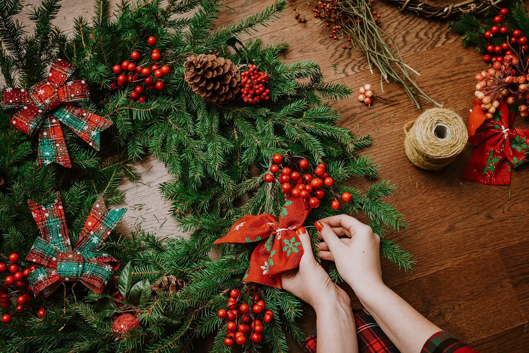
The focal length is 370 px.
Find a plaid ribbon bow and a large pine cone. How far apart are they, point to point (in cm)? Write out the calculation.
Plaid ribbon bow: pixel (63, 252), depth ≈ 49.5 cm
Large pine cone: pixel (212, 77), depth ≈ 46.8 cm
Difference across the image ≈ 30.4 cm
Depth difference = 49.5 - 46.8 = 2.7 cm
Straight-line distance = sqrt(difference across the image^2 + depth difference^2) = sqrt(30.4^2 + 2.7^2) = 30.5 cm
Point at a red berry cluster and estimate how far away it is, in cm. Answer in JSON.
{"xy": [304, 181], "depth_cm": 47.2}
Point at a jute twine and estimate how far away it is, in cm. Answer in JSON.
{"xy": [435, 138], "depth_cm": 50.0}
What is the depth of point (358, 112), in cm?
58.1
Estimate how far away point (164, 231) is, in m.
0.56
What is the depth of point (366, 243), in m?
0.46
